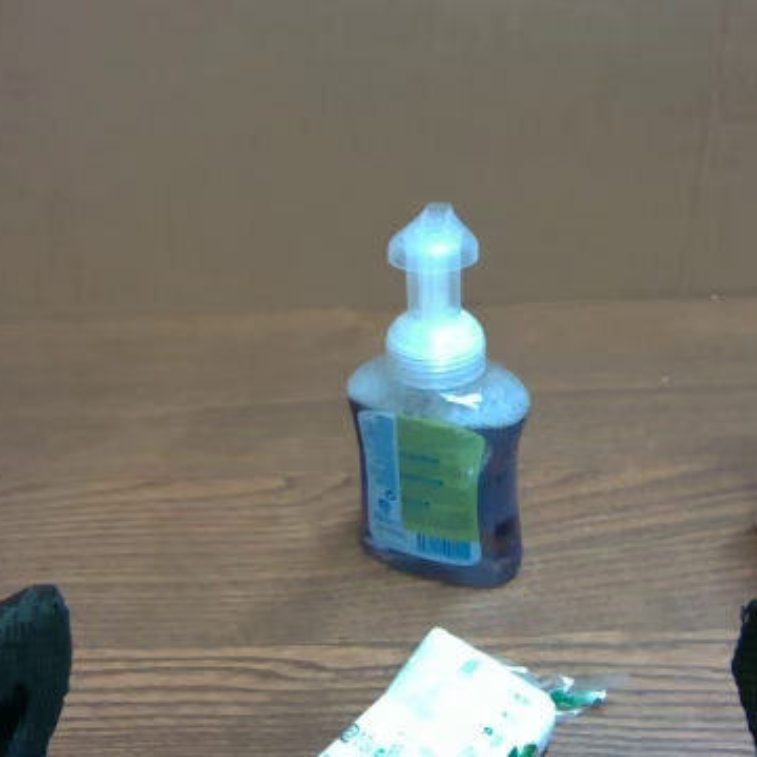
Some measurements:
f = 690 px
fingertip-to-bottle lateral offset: right: 1.3 cm
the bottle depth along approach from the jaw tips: 18.0 cm
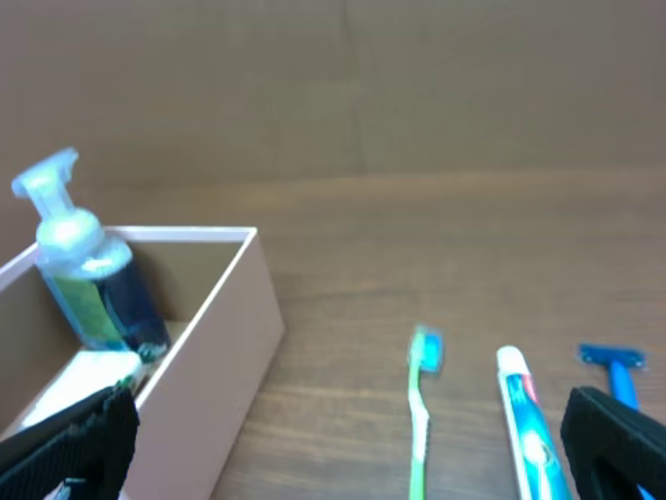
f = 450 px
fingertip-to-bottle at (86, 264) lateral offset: left: 18.8 cm
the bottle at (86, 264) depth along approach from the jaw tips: 21.8 cm
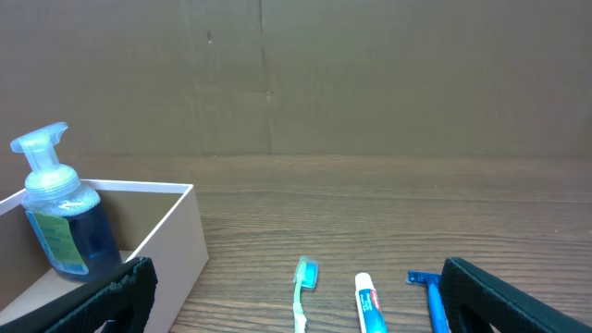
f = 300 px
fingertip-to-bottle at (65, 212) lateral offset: left: 22.6 cm
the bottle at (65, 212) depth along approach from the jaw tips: 17.4 cm
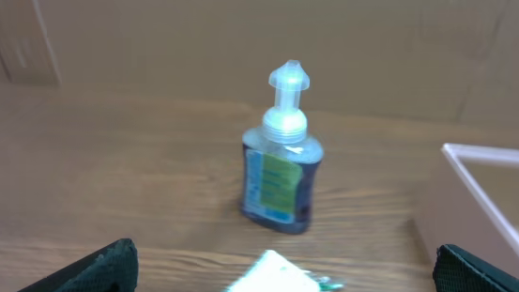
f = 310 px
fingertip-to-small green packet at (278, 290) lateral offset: left: 0.7 cm
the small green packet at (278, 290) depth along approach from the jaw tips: 9.1 cm
